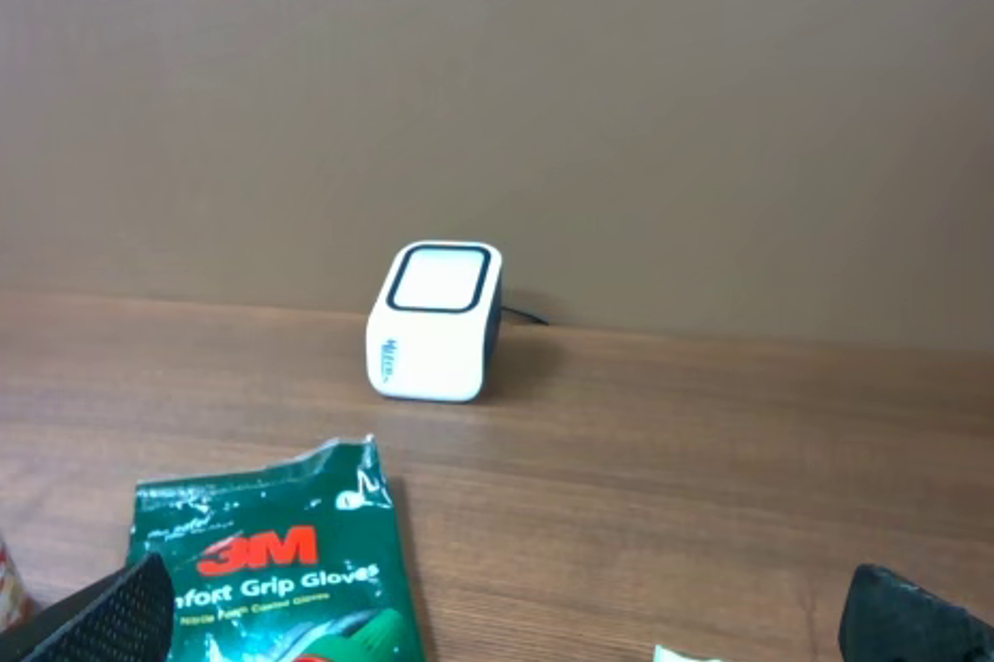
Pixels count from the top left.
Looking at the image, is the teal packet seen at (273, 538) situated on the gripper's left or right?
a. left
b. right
a
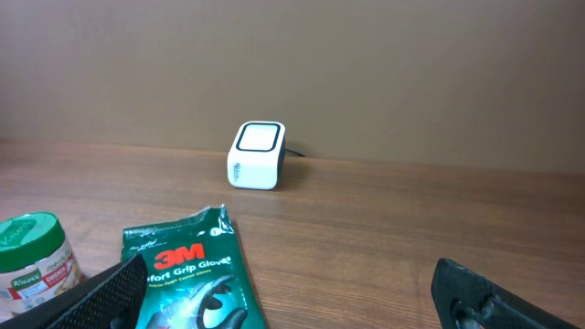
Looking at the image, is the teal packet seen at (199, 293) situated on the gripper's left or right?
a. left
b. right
a
